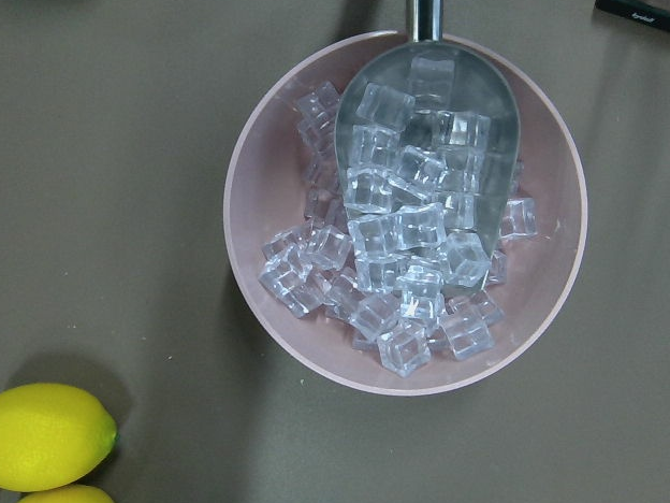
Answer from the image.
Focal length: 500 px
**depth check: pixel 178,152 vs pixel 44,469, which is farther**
Pixel 178,152

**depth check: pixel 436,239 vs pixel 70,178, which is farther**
Pixel 70,178

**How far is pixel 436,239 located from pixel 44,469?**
28.1 centimeters

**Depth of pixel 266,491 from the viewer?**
37.0 centimeters

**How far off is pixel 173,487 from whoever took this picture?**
36.9 centimeters

